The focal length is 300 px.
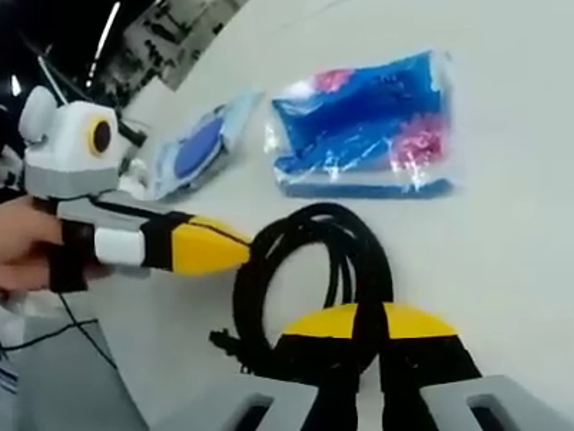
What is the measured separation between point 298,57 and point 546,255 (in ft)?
1.08

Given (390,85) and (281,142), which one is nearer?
(390,85)

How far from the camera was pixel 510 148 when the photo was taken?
0.12 metres

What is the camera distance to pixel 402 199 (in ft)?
0.50

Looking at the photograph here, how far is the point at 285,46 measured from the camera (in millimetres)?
375

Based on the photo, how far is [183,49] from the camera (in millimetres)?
4232

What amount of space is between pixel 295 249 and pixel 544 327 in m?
0.15

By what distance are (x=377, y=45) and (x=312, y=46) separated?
0.11 m

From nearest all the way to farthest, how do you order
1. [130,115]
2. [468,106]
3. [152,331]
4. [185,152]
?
1. [468,106]
2. [152,331]
3. [185,152]
4. [130,115]

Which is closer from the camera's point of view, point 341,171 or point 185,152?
point 341,171

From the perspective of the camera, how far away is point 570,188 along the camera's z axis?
87 millimetres

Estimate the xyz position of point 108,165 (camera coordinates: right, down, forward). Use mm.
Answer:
(-143, -32, 206)

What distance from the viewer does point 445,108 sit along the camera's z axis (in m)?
0.14

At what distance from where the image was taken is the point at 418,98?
0.14 m

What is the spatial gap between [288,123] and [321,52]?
13.7 cm

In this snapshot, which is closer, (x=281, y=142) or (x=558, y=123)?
(x=558, y=123)

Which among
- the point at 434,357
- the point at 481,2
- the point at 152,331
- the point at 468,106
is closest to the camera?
the point at 434,357

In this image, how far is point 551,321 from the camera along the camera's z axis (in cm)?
7.8

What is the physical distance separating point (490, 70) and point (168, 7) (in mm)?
5683

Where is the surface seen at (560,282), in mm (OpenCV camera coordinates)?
(103, 32, 80)

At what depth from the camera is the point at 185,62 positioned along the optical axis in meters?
4.32

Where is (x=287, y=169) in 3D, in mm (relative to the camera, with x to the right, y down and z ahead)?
(0, -33, 218)

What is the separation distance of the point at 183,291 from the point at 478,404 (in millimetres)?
264
